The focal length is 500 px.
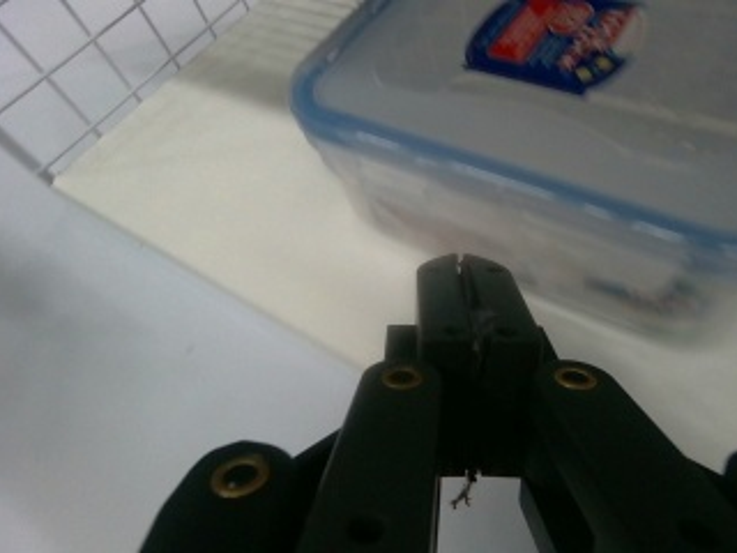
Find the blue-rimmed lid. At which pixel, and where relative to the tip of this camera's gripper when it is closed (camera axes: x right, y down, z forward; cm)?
[613, 127], offset (3.2, -3.7, -1.4)

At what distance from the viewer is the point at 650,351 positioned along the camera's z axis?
0.404ft

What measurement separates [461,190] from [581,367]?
0.168 feet

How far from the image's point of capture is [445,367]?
0.254 ft

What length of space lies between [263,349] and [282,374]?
0.012 meters

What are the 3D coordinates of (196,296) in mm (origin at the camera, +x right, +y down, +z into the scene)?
(-62, 7, 188)

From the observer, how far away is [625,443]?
5.7 centimetres

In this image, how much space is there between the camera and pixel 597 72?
0.351ft

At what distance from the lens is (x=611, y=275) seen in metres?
0.111

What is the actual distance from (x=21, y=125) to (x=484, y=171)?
0.913 ft

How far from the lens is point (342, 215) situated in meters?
0.174

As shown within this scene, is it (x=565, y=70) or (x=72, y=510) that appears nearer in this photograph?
(x=565, y=70)

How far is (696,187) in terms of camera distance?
0.086 m

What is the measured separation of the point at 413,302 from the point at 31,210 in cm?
19.2

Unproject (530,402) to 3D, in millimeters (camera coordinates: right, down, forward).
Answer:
(24, 19, 72)

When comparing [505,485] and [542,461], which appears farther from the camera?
[505,485]

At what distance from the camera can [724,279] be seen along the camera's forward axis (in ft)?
0.283

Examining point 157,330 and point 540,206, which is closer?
point 540,206
